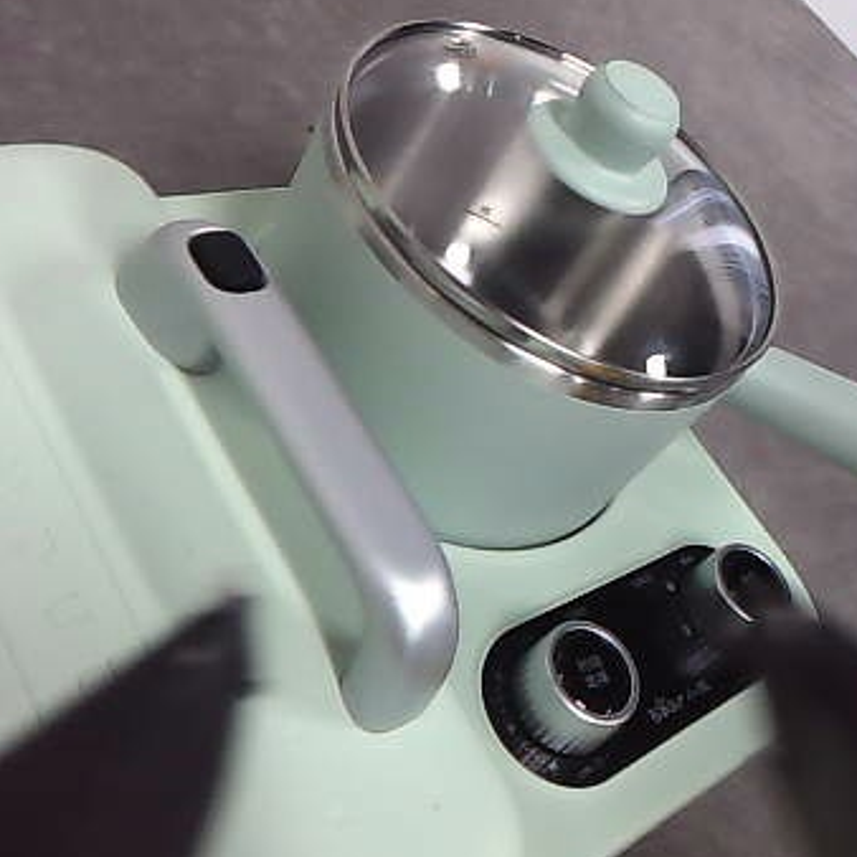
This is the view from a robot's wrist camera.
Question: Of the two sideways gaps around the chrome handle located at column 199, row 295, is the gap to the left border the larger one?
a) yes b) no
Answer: b) no

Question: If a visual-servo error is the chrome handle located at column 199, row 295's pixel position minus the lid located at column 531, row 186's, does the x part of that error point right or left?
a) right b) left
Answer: b) left

